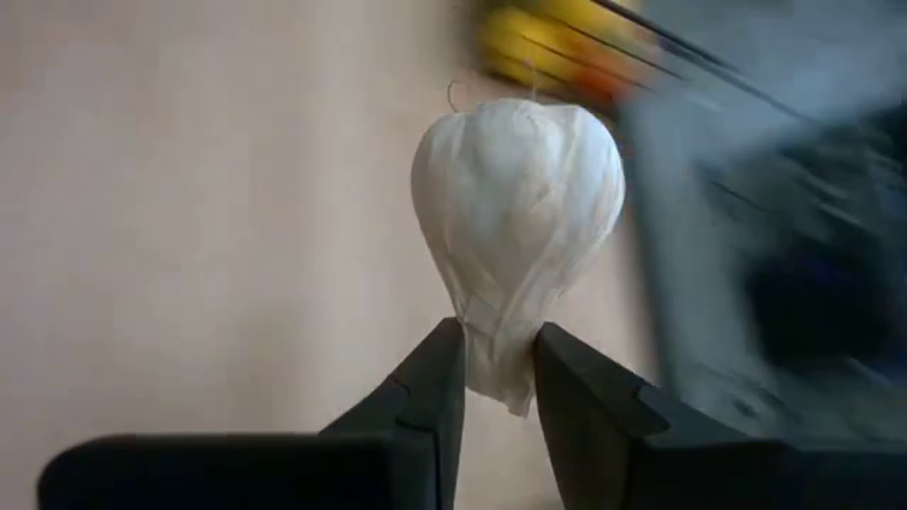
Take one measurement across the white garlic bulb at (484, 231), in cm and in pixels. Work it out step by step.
Physical size ≈ 4.0 cm
Edge pixels: (412, 198), (578, 275)
Size in the image = √((578 − 412)² + (275 − 198)²) = 183 px
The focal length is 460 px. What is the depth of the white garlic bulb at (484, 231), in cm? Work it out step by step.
Distance = focal length × physical size / size in the image = 460 × 4.0 / 183 = 10.1 cm
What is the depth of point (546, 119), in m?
0.097
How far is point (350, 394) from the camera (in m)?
0.268
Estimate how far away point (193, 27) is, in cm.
27.0
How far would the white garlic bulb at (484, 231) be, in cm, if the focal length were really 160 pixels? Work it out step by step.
Distance = focal length × physical size / size in the image = 160 × 4.0 / 183 = 3.5 cm
